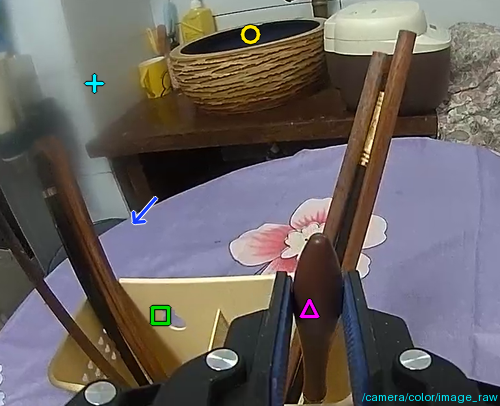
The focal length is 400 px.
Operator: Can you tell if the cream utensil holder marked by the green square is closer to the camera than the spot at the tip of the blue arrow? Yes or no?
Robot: Yes
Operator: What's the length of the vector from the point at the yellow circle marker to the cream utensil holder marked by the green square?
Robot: Approximately 94.5 centimetres
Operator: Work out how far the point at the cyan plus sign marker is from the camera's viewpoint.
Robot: Approximately 94.7 centimetres
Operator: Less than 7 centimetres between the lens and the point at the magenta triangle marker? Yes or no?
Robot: No
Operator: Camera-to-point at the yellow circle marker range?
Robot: Approximately 100.9 centimetres
